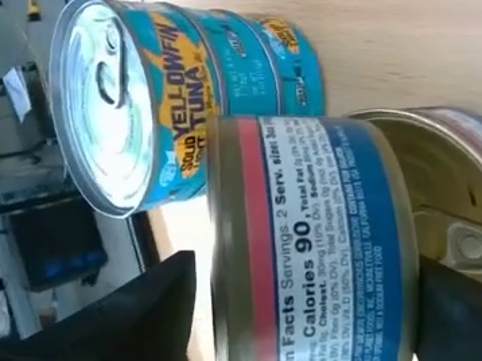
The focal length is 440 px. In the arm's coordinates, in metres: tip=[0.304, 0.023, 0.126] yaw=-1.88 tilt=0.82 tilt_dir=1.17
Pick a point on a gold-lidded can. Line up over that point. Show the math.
Gold-lidded can: pixel (469, 224)
Going straight down, the gripper lands at: (297, 276)
Error right in the picture ≈ 0.020 m
Error up in the picture ≈ 0.006 m
Picture right, in the arm's axes = (cos(yaw), sin(yaw)) = (cos(-1.88), sin(-1.88)) = (-0.304, -0.953)
Picture up, in the arm's axes = (-sin(yaw), cos(yaw)) = (0.953, -0.304)
Move = error right · picture right + error up · picture up = 0.020 · (-0.304, -0.953) + 0.006 · (0.953, -0.304) = (0.000, -0.021) m
New position = tip + move = (0.304, 0.023) + (0.000, -0.021) = (0.304, 0.002) m
Length of the move = √(0.000² + (-0.021)²) = 0.021 m
Already lined up (within 0.02 m)? 0.021 ≥ 0.02, so no
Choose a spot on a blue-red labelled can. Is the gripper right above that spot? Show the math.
Blue-red labelled can: pixel (308, 264)
Going straight down, the gripper lands at: (297, 276)
Error right in the picture ≈ 0.014 m
Error up in the picture ≈ 0.012 m
Picture right, in the arm's axes = (cos(yaw), sin(yaw)) = (cos(-1.88), sin(-1.88)) = (-0.304, -0.953)
Picture up, in the arm's axes = (-sin(yaw), cos(yaw)) = (0.953, -0.304)
Move = error right · picture right + error up · picture up = 0.014 · (-0.304, -0.953) + 0.012 · (0.953, -0.304) = (0.007, -0.017) m
New position = tip + move = (0.304, 0.023) + (0.007, -0.017) = (0.311, 0.006) m
Length of the move = √(0.007² + (-0.017)²) = 0.018 m
Lined up (within 0.02 m)? 0.018 < 0.02, so yes
